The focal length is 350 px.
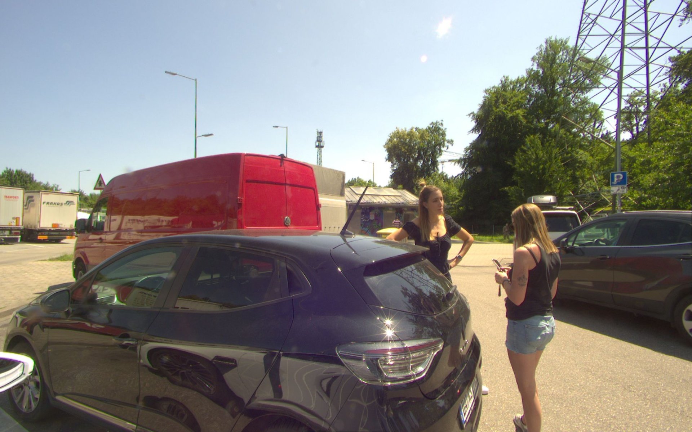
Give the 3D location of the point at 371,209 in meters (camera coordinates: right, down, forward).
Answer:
(2.13, -1.06, 29.64)

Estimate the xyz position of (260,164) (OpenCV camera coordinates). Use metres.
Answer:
(-1.26, -0.82, 5.18)

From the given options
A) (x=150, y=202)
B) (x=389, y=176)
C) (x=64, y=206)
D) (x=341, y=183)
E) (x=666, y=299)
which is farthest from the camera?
(x=389, y=176)

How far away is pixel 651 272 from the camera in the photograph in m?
4.71

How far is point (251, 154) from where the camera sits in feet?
16.8

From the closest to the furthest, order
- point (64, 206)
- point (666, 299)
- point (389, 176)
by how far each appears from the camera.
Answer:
point (666, 299)
point (64, 206)
point (389, 176)

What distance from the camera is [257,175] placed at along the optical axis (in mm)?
5144

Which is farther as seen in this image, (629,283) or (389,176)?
(389,176)

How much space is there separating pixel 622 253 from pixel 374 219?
24.5 m

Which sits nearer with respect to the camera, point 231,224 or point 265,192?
point 231,224

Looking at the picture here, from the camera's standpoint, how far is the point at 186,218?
18.2ft

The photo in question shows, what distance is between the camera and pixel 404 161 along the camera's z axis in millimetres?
63025

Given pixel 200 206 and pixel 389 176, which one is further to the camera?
pixel 389 176

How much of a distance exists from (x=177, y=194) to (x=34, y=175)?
286ft

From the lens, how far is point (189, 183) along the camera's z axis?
5595 mm

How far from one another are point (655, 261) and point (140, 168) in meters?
8.43

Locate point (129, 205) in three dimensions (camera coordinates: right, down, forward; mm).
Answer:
(-4152, -315, 6778)

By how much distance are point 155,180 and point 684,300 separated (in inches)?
316

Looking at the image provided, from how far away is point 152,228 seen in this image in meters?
6.17

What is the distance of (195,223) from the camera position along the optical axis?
540 centimetres

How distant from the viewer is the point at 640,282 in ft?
15.9

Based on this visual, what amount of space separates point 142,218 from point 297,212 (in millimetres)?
3027

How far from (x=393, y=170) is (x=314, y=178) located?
195 feet
